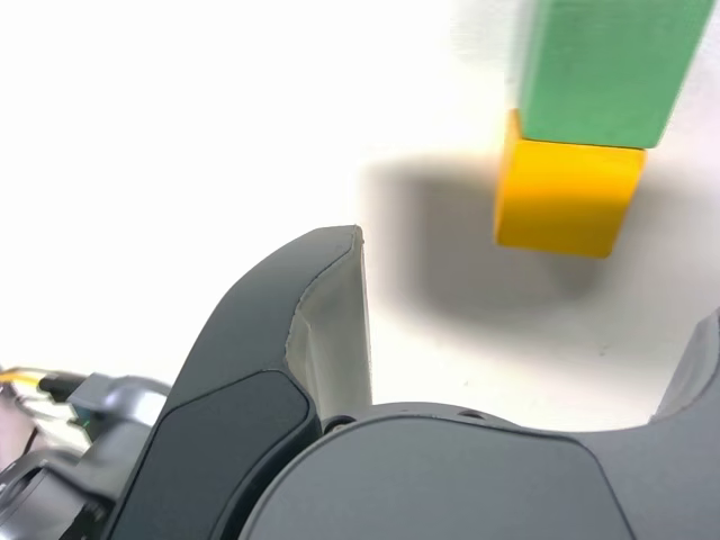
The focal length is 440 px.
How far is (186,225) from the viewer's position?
24.7 cm

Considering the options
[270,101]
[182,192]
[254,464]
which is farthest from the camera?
[182,192]

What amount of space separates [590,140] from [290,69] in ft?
0.395

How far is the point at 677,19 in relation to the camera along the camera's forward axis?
0.368ft

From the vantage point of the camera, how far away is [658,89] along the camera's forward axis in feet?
0.398

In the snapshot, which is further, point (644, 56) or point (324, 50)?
point (324, 50)

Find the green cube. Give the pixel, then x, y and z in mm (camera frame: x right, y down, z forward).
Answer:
(613, 72), at (72, -56, 122)

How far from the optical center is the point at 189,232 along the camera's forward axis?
249 mm

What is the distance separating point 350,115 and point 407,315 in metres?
0.111

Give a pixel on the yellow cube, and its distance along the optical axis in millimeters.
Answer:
(566,200), 145 millimeters

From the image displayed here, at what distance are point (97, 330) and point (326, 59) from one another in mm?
267

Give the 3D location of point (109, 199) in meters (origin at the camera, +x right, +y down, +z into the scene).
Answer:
(-0.142, -0.041, 0.251)

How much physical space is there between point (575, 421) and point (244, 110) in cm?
24.8

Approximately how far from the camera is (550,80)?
4.99 inches

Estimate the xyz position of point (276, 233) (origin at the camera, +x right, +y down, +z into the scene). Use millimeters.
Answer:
(-43, -20, 234)

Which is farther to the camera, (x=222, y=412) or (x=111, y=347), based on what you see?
(x=111, y=347)

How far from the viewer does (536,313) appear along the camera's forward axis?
22.1 cm

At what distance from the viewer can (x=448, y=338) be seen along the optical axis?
0.245m

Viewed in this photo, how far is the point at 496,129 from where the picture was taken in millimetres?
178
